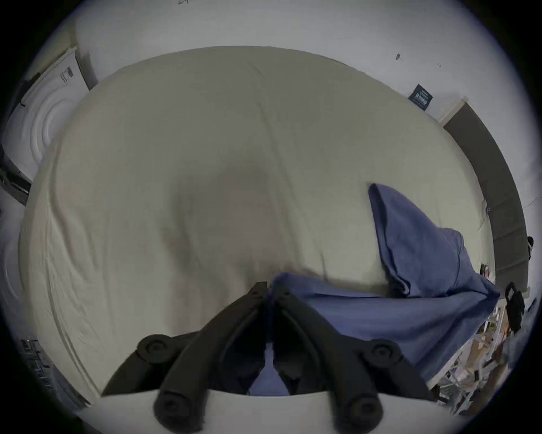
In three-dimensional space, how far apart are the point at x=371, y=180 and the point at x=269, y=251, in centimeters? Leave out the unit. 16
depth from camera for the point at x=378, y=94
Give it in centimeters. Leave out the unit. 33
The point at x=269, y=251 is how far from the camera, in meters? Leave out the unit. 0.13
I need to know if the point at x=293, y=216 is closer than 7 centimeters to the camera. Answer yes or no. no
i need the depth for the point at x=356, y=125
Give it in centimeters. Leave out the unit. 22
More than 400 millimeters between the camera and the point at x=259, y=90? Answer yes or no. no
